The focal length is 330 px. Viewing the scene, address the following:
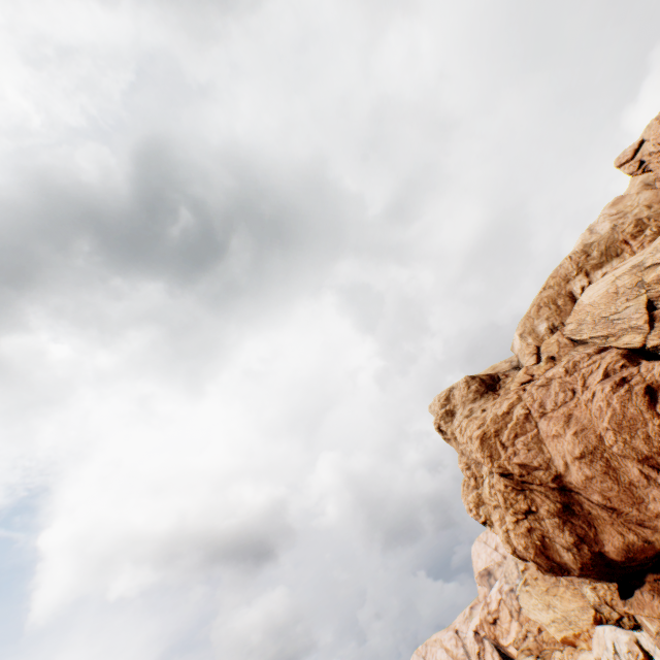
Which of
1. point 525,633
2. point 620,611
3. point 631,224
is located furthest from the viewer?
point 525,633

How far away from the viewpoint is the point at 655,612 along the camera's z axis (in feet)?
67.2

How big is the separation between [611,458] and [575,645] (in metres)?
68.4

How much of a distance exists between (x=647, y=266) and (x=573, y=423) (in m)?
14.1

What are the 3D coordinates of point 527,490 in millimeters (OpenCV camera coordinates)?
(14727, 11959, 24609)

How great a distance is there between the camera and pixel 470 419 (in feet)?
111

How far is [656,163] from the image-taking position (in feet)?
98.6

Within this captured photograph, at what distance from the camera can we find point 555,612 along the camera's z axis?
202ft

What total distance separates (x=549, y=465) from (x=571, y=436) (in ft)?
9.13

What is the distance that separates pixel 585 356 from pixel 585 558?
13.5 meters

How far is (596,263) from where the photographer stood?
31.7 metres

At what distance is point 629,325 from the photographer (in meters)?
23.5

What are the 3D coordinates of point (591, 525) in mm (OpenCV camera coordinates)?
(17255, 12899, 21781)

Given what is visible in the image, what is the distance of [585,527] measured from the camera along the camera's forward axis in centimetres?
2198

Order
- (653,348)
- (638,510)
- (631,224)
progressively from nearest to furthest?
(638,510), (653,348), (631,224)

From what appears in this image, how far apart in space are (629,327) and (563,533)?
1505cm

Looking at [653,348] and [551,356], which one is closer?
[653,348]

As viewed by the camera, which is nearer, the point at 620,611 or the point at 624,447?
the point at 624,447

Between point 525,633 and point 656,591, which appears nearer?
point 656,591

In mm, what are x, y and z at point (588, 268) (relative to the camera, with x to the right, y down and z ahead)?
(24989, -5935, 31922)

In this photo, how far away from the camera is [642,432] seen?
18922 mm

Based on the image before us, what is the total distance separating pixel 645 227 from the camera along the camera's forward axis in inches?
1166

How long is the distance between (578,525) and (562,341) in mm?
15918
